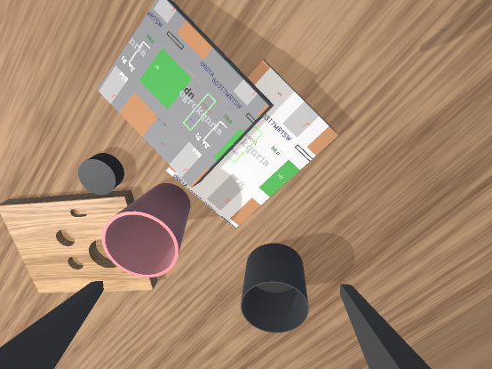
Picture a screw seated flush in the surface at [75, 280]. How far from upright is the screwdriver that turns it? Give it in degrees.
0 degrees
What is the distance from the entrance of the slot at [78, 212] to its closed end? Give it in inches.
0.2 in
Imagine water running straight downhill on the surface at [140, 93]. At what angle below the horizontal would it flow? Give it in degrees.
13 degrees
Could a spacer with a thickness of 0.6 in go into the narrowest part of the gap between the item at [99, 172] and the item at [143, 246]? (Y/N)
Y
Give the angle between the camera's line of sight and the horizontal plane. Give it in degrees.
65 degrees
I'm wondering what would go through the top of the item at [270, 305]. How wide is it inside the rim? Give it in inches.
2.5 in
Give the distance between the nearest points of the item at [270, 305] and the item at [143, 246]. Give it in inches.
2.9 in
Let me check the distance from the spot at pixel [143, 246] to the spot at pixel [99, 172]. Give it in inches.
3.3 in
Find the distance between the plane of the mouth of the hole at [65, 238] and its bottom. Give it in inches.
0.4 in
